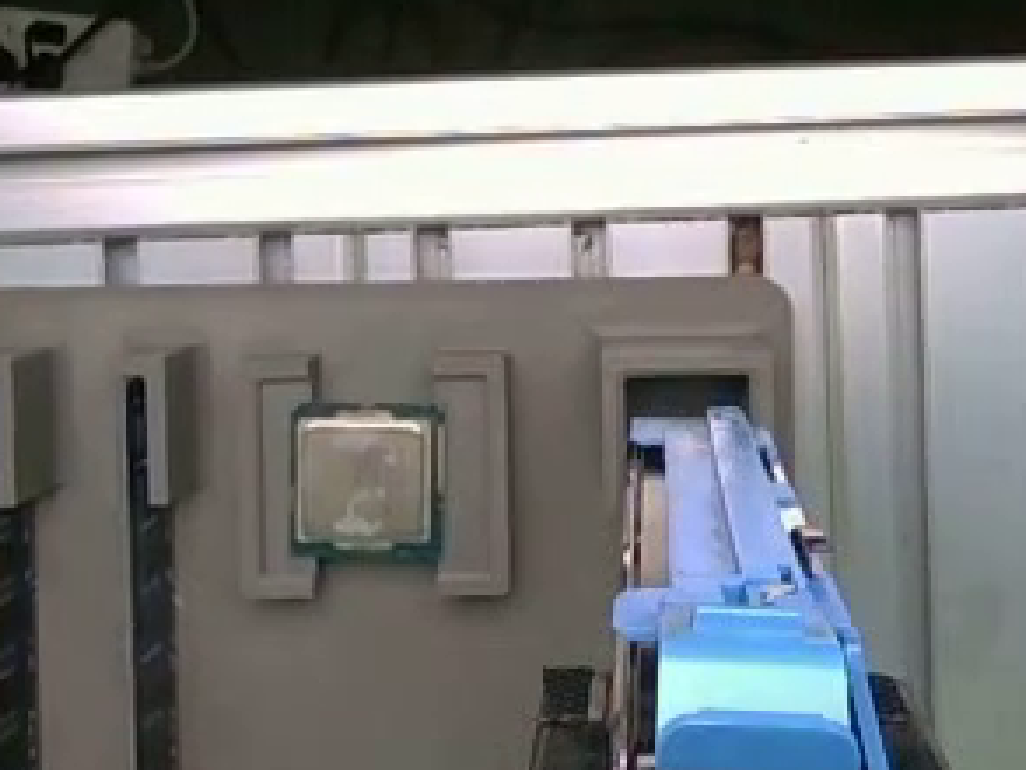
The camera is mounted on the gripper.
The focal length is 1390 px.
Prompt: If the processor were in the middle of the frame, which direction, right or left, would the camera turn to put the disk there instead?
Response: right

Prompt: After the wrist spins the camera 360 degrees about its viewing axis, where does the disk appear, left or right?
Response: right

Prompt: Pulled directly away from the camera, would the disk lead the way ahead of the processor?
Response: no

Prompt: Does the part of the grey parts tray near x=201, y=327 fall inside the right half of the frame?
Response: no

